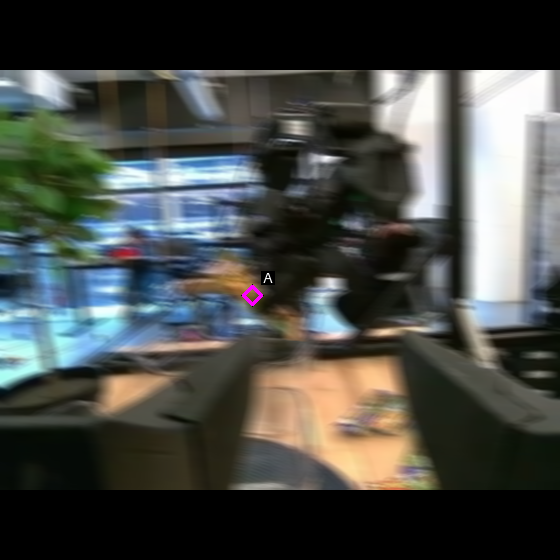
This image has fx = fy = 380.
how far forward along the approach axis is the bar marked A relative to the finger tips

32.0 centimetres

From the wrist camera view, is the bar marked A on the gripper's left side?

yes

